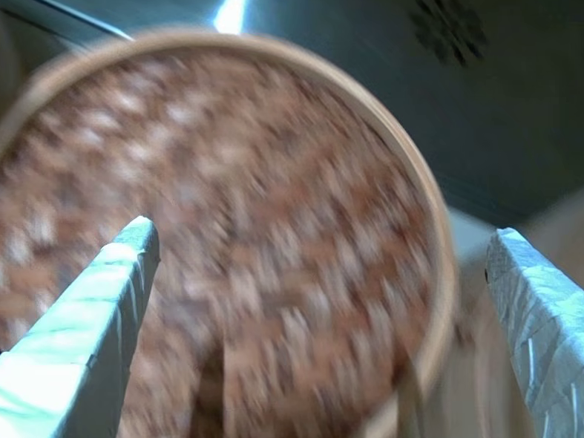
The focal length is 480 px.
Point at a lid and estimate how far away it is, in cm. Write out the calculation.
Pixel: (225, 253)
Edge pixels: (49, 102), (367, 417)
Size in pixels = √((367 - 49)² + (417 - 102)²) = 448 px
True size ≈ 23.6 cm
Distance = focal length × true size / size in pixels = 480 × 23.6 / 448 = 25.3 cm
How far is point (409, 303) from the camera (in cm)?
27.5
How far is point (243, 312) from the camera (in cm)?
24.7
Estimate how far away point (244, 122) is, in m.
0.275
